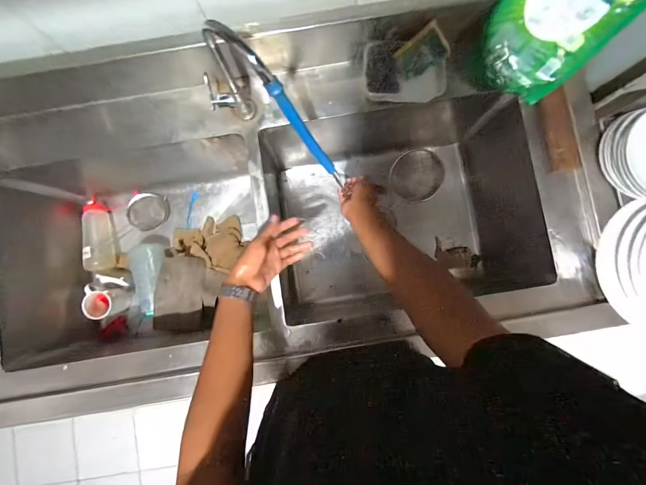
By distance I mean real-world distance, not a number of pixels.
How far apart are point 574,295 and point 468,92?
54.0 cm

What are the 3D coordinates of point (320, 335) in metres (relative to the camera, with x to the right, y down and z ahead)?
(-0.005, 0.201, 0.640)

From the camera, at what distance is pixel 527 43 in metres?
0.576

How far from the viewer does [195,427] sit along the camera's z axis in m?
0.384

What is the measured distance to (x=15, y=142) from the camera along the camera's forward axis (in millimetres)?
766

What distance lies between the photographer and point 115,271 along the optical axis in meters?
0.894

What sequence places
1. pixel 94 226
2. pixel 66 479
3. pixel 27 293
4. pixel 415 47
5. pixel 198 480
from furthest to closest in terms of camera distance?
pixel 66 479 → pixel 94 226 → pixel 27 293 → pixel 415 47 → pixel 198 480

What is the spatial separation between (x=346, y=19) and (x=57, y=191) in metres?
0.901

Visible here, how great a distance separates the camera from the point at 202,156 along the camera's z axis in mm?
777

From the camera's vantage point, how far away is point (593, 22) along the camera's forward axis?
20.32 inches

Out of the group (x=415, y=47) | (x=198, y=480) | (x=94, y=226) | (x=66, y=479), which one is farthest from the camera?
(x=66, y=479)

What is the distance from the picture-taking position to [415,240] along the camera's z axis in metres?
0.938

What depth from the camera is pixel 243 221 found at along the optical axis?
0.979 meters

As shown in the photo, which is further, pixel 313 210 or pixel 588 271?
pixel 313 210

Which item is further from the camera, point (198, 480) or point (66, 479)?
point (66, 479)

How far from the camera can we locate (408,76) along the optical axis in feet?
2.057

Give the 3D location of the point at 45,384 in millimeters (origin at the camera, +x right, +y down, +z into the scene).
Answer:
(-689, 353, 734)

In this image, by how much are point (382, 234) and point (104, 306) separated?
842 mm

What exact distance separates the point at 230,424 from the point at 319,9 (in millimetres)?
751

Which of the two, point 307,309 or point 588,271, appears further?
point 307,309

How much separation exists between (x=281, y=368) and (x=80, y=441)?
1.446 meters

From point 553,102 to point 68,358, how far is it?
1343 millimetres

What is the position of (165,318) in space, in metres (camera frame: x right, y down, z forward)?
(-0.429, 0.208, 0.805)
